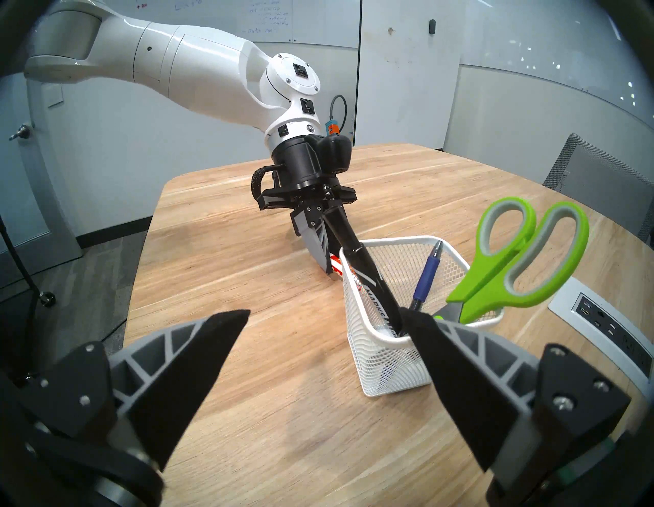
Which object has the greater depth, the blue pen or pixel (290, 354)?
Pixel (290, 354)
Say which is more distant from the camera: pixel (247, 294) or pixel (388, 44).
Pixel (388, 44)
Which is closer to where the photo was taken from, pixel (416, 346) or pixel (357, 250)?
Pixel (416, 346)
